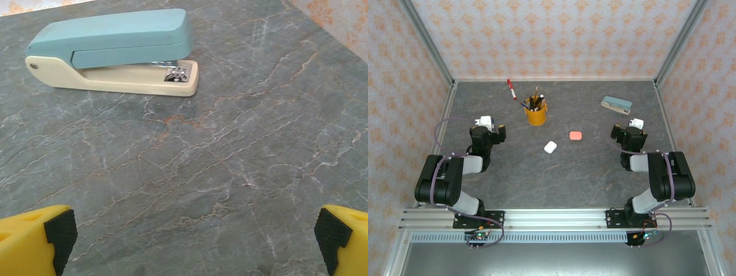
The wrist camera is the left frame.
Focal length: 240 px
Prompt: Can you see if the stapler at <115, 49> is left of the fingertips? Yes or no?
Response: yes

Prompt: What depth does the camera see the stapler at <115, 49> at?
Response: 0.194 m

